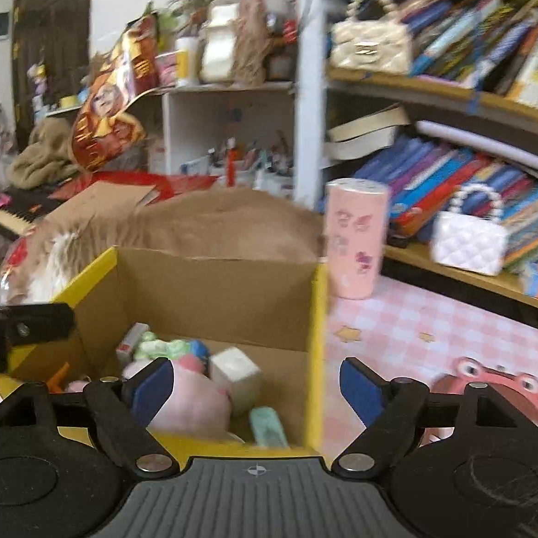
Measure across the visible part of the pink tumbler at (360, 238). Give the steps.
Actual size ≈ 8.4 cm
Edges: (324, 237), (385, 240)
Apparent size = √((385 − 324)² + (240 − 237)²) = 61 px
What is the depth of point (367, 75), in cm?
43.3
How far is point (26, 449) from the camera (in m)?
0.052
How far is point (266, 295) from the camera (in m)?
0.351
